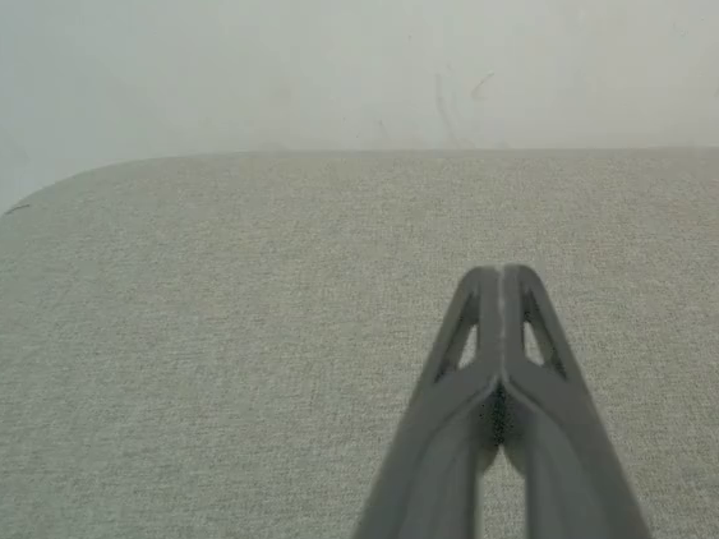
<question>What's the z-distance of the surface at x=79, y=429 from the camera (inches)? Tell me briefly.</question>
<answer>The distance from the camera to the surface at x=79, y=429 is 11.4 in.</answer>
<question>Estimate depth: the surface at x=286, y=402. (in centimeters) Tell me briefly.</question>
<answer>In camera coordinates, the surface at x=286, y=402 has a depth of 27.0 cm.</answer>
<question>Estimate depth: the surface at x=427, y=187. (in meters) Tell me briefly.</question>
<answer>The surface at x=427, y=187 is at a depth of 0.380 m.</answer>
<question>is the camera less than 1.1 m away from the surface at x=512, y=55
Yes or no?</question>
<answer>Yes.</answer>
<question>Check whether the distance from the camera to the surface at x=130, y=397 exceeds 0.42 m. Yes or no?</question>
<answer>No.</answer>
